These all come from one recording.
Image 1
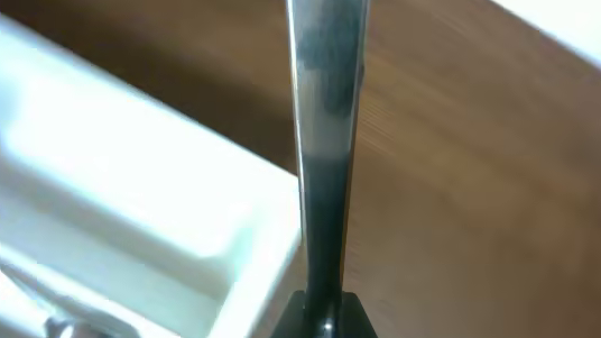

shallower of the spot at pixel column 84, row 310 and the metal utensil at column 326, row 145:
metal utensil at column 326, row 145
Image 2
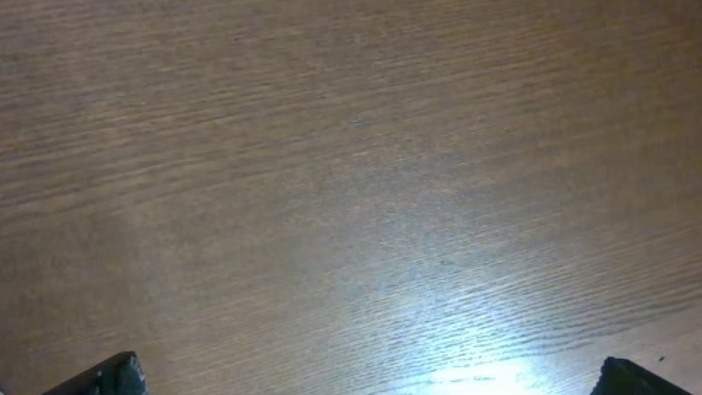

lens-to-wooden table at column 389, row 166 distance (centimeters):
26.8
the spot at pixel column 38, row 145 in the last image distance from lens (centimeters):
22.9
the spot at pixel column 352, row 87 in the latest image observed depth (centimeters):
25.6
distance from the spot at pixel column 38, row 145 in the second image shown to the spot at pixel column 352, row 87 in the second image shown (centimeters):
15.6
